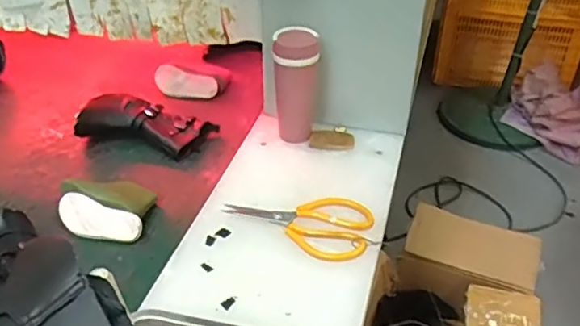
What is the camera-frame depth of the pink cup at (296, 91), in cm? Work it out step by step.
Edges: (296, 25), (296, 143)
Actual size across the line of sight ~ 17.5 cm
Size in pixels = 143 - 25 = 118 px
Focal length ~ 590 px
Distance from the camera = focal length * actual size / size in pixels = 590 * 17.5 / 118 = 87.5 cm
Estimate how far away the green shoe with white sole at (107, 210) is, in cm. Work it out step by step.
Edges: (60, 189), (157, 199)
Actual size across the line of sight ~ 13.7 cm
Size in pixels = sqrt((157 - 60)**2 + (199 - 189)**2) = 98 px
Distance from the camera = focal length * actual size / size in pixels = 590 * 13.7 / 98 = 82.5 cm
